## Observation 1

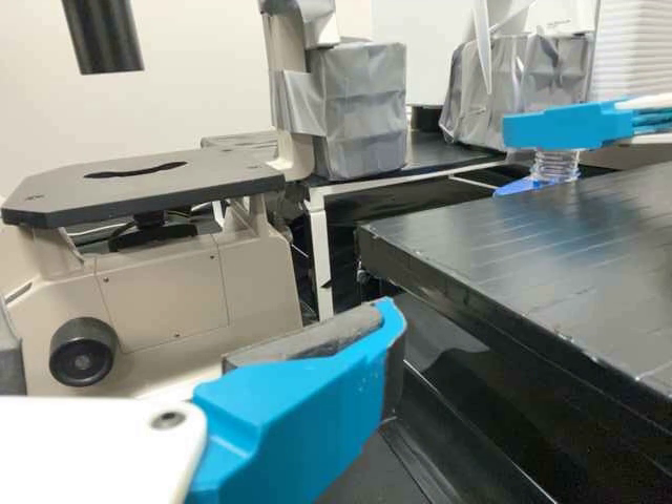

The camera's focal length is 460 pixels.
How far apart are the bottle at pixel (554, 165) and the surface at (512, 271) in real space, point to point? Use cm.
20.7
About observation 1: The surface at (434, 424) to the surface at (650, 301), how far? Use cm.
17.6
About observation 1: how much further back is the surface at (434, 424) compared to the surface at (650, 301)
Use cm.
13.8
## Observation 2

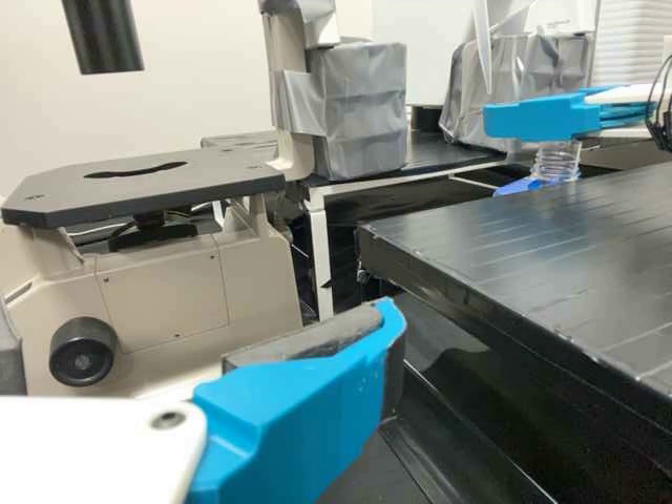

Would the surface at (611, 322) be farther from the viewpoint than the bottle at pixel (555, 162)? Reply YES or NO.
NO.
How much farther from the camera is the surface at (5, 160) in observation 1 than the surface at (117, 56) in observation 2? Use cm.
60.1
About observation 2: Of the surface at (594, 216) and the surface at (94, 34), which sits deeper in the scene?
surface at (94, 34)
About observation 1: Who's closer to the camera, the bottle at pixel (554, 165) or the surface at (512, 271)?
surface at (512, 271)
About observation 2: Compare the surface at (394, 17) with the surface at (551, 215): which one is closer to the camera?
surface at (551, 215)
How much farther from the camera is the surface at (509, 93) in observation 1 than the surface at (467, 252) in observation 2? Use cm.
22.5
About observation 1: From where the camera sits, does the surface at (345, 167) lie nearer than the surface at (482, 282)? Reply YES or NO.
NO.
